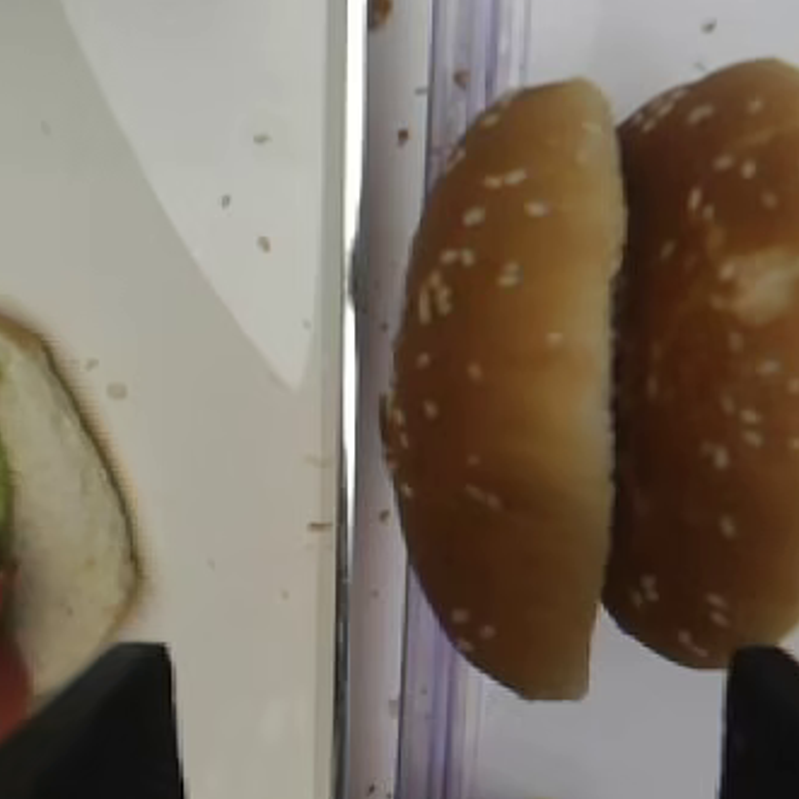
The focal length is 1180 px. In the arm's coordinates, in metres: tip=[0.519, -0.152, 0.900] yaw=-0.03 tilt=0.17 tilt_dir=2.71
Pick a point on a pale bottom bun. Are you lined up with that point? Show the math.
Pale bottom bun: pixel (73, 551)
Where the gripper would land: (491, 583)
Error right in the picture ≈ -0.095 m
Error up in the picture ≈ -0.035 m (measured parallel to the ground, though from here the point appears above the landing spot)
Picture right, in the arm's axes = (cos(yaw), sin(yaw)) = (cos(-0.03), sin(-0.03)) = (1.000, -0.030)
Picture up, in the arm's axes = (-sin(yaw), cos(yaw)) = (0.030, 1.000)
Move = error right × picture right + error up × picture up = -0.095 × (1.000, -0.030) + (-0.035) × (0.030, 1.000) = (-0.096, -0.032) m
Target = tip + move = (0.519, -0.152) + (-0.096, -0.032) = (0.423, -0.184) m
Distance to move = √((-0.096)² + (-0.032)²) = 0.101 m
Lined up (within 0.02 m)? 0.101 ≥ 0.02, so no
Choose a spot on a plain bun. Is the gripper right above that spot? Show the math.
Plain bun: pixel (498, 423)
Where the gripper would land: (491, 583)
Error right in the picture ≈ 0.000 m
Error up in the picture ≈ 0.022 m
Picture right, in the arm's axes = (cos(yaw), sin(yaw)) = (cos(-0.03), sin(-0.03)) = (1.000, -0.030)
Picture up, in the arm's axes = (-sin(yaw), cos(yaw)) = (0.030, 1.000)
Move = error right × picture right + error up × picture up = 0.000 × (1.000, -0.030) + 0.022 × (0.030, 1.000) = (0.001, 0.022) m
Target = tip + move = (0.519, -0.152) + (0.001, 0.022) = (0.520, -0.130) m
Distance to move = √(0.001² + 0.022²) = 0.022 m
Lined up (within 0.02 m)? 0.022 ≥ 0.02, so no
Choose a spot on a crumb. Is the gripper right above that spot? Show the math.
Crumb: pixel (380, 3)
Where the gripper would land: (491, 583)
Error right in the picture ≈ -0.033 m
Error up in the picture ≈ 0.073 m
Picture right, in the arm's axes = (cos(yaw), sin(yaw)) = (cos(-0.03), sin(-0.03)) = (1.000, -0.030)
Picture up, in the arm's axes = (-sin(yaw), cos(yaw)) = (0.030, 1.000)
Move = error right × picture right + error up × picture up = -0.033 × (1.000, -0.030) + 0.073 × (0.030, 1.000) = (-0.031, 0.074) m
Target = tip + move = (0.519, -0.152) + (-0.031, 0.074) = (0.488, -0.078) m
Distance to move = √((-0.031)² + 0.074²) = 0.080 m
Lined up (within 0.02 m)? 0.080 ≥ 0.02, so no
